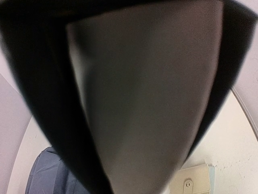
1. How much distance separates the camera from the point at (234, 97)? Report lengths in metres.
approx. 0.394 m
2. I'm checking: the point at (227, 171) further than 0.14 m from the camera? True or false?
true
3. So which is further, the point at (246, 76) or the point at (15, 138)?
the point at (15, 138)
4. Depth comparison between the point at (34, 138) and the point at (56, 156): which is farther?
the point at (34, 138)
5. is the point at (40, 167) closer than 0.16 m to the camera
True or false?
false
